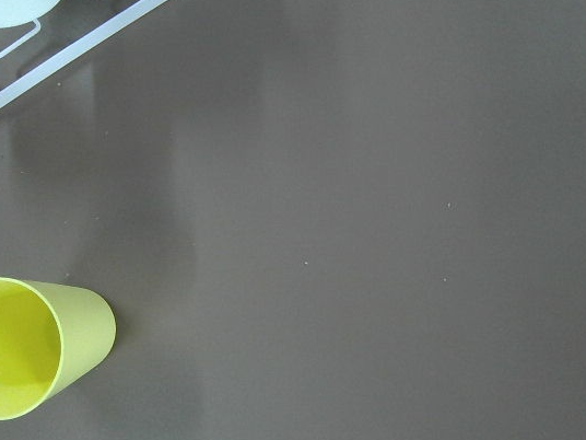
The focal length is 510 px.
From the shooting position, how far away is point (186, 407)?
342mm

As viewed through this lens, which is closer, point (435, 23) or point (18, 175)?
point (435, 23)

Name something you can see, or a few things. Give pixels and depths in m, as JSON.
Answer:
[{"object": "yellow cup", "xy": [22, 344], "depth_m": 0.334}]

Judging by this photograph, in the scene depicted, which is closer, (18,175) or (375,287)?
(375,287)

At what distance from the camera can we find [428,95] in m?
0.338

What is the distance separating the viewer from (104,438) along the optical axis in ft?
1.139

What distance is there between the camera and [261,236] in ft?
1.131

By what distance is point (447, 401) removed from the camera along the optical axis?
321 millimetres

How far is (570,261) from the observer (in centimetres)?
31.9

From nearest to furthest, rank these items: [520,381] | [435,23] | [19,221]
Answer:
[520,381], [435,23], [19,221]

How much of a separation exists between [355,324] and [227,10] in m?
0.234

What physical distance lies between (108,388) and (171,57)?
0.234 metres

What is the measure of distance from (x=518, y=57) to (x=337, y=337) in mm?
219

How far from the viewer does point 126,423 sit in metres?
0.346

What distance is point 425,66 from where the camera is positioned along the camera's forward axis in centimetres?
34.0

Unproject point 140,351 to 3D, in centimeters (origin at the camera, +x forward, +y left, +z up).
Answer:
(34.9, 10.5, -9.0)

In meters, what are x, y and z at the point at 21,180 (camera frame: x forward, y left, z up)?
(0.370, 0.195, 0.029)

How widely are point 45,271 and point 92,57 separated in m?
0.157
